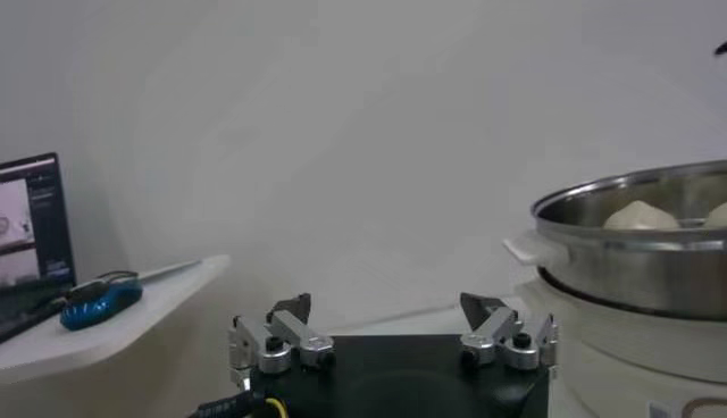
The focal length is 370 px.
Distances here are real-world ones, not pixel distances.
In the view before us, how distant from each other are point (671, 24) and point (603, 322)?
59.6 cm

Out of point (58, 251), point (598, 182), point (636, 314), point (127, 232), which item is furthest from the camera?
point (127, 232)

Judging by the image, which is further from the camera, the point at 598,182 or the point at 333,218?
the point at 333,218

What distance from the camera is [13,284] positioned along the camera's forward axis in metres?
0.66

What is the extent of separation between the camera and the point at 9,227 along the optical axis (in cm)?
66.6

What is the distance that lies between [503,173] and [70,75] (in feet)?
2.80

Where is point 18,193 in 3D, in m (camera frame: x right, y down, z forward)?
(-0.632, -0.034, 0.671)

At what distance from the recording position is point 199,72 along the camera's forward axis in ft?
2.30

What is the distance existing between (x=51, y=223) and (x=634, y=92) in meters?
1.07

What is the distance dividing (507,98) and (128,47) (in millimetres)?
717

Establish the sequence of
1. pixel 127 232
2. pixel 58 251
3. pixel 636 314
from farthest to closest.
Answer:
pixel 127 232 > pixel 58 251 > pixel 636 314

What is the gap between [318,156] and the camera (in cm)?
70.7

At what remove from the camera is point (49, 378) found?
821 millimetres

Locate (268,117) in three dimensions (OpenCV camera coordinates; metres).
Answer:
(-0.186, -0.179, 0.703)

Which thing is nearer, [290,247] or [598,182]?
[598,182]

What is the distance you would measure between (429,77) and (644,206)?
39.8 cm

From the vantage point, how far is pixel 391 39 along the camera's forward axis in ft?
2.19

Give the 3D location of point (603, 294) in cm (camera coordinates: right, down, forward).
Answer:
(21.2, 7.3, 33.1)

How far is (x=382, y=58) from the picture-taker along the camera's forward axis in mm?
675

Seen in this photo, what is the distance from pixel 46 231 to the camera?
2.182ft

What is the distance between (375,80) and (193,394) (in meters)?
0.75

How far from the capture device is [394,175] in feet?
2.30
